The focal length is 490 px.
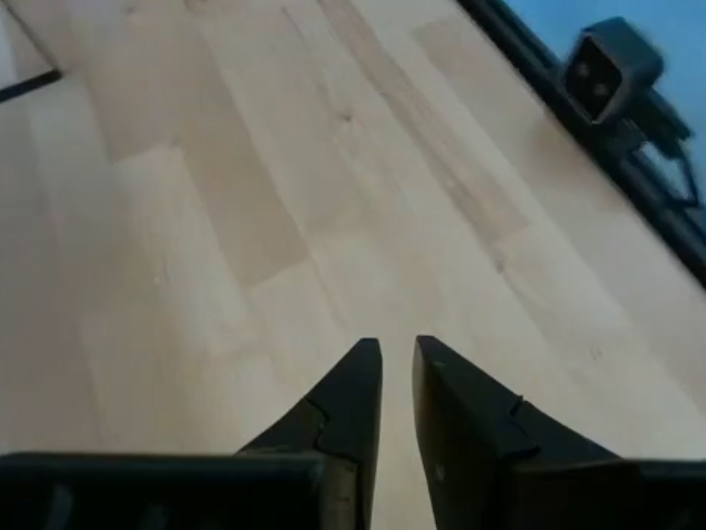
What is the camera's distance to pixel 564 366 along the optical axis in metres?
0.265

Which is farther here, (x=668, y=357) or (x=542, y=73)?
(x=542, y=73)

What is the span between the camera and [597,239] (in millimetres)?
297

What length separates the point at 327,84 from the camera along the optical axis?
36.3 cm

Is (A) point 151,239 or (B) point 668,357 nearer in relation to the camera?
(B) point 668,357

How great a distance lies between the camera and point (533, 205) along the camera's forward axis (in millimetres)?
310

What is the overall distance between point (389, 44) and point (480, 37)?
70 mm

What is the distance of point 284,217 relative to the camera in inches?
12.45

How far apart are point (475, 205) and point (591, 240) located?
7.2 centimetres

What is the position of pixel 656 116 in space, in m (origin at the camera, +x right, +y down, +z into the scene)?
(0.172, -0.084, 0.278)

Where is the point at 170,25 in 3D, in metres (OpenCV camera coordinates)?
(-0.148, -0.195, 0.400)

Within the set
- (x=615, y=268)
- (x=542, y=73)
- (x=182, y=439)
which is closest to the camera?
(x=182, y=439)

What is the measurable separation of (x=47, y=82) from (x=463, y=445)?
0.433m

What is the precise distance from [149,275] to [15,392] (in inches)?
3.86

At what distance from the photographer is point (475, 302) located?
0.932ft

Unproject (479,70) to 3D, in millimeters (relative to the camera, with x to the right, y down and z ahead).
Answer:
(92, -143, 362)

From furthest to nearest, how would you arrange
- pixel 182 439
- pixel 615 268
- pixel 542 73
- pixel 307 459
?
pixel 542 73 → pixel 615 268 → pixel 182 439 → pixel 307 459

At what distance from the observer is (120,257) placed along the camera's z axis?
0.312m

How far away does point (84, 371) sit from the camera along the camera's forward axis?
0.281 m

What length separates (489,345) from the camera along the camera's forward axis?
27.3cm

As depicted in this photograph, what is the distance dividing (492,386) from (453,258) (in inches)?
8.78

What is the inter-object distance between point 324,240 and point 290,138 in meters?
0.085
